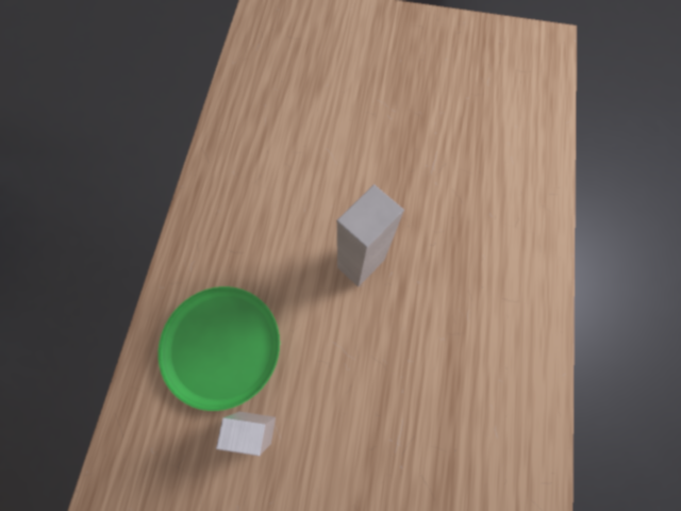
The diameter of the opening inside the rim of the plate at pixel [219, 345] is 5.6 in.
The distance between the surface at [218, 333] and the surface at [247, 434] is 5.4 in.
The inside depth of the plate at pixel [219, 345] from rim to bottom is 0.4 in.
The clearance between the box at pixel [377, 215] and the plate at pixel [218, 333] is 4.0 in.
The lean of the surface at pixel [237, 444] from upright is 90°.
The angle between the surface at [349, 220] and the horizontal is 1°.
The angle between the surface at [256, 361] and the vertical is 90°.
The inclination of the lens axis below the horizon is 73°.
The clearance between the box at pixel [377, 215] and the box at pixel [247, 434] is 7.2 in.
